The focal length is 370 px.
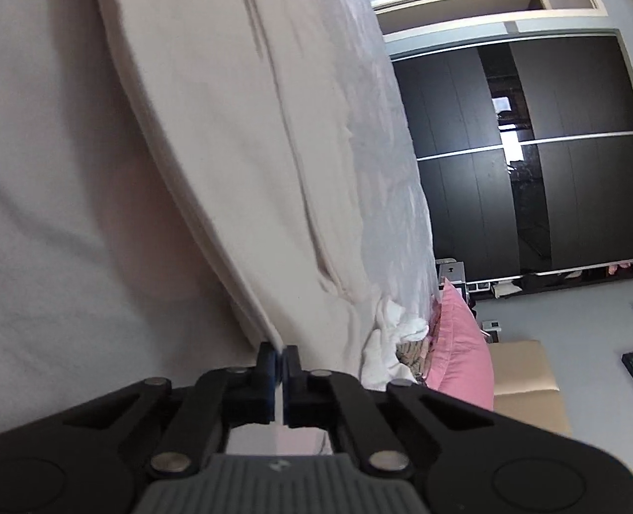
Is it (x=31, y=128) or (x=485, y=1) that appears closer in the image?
(x=31, y=128)

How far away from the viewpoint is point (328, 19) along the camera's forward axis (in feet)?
1.848

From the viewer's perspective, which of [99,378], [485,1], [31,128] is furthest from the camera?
[485,1]

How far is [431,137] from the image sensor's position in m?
2.416

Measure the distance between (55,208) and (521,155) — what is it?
106.10 inches

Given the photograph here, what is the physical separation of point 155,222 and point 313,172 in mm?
212

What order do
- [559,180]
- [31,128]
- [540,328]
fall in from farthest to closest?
[559,180], [540,328], [31,128]

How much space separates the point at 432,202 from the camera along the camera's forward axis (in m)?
2.514

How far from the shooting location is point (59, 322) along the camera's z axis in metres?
0.117

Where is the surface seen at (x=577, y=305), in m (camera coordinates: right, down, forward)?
(1.771, 0.310, 2.045)

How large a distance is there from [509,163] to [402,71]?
0.979 m

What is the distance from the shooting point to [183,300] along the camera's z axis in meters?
0.179

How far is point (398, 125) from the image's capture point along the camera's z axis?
117.0 centimetres

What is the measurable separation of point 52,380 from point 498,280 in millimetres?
2774

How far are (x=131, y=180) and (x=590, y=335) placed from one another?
2.298 metres

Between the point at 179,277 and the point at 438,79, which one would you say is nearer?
the point at 179,277

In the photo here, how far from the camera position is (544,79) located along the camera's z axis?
2.025 meters

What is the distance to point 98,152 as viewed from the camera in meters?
0.138

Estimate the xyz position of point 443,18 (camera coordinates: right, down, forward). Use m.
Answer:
(1.509, -2.699, 3.439)

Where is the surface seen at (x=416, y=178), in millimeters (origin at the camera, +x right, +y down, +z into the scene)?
(390, -304, 1395)

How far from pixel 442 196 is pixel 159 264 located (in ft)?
8.338

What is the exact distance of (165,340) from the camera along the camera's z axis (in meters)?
0.166

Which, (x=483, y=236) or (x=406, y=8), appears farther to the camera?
(x=406, y=8)
